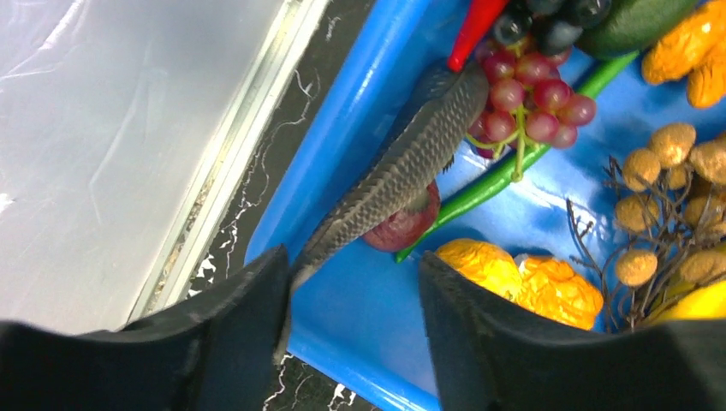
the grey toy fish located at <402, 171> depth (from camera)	16.7 cm
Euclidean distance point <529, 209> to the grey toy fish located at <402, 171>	14.1 cm
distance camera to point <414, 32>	14.7 cm
